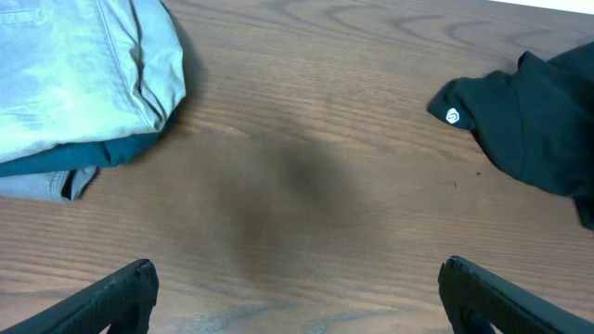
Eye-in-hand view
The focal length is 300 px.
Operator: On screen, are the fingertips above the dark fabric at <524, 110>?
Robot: no
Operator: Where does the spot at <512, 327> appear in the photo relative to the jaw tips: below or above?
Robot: below
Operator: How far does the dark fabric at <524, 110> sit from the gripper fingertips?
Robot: 15.9 in
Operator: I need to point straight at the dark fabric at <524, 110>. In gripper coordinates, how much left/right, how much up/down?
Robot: 10.9 in to the right, 1.1 in down
